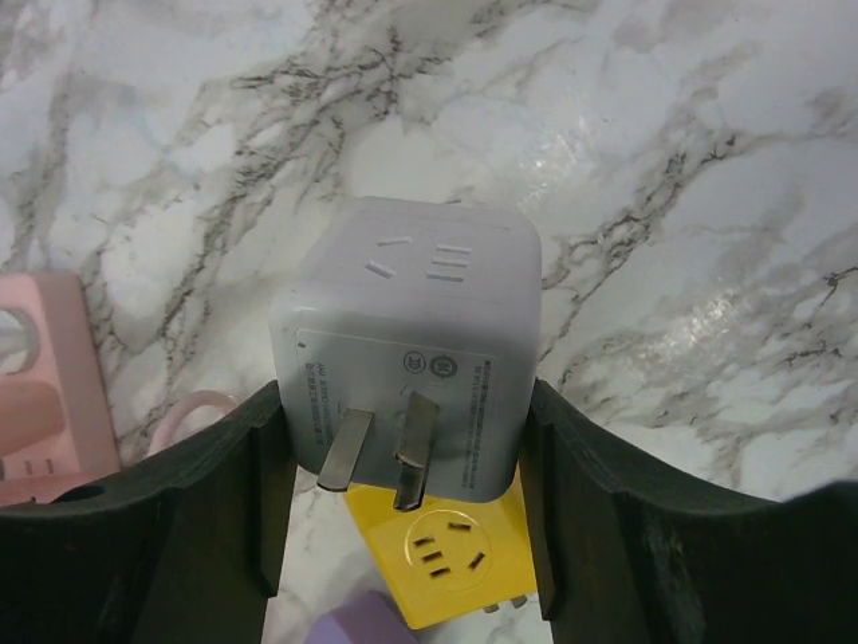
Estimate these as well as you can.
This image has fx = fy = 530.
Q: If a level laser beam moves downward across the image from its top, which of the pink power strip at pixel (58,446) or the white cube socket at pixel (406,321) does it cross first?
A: the white cube socket
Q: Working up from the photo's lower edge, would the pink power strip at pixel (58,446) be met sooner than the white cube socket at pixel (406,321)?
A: yes
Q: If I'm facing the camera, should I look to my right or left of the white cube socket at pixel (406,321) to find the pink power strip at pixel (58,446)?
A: right
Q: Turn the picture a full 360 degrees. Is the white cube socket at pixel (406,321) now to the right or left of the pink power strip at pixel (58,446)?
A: right
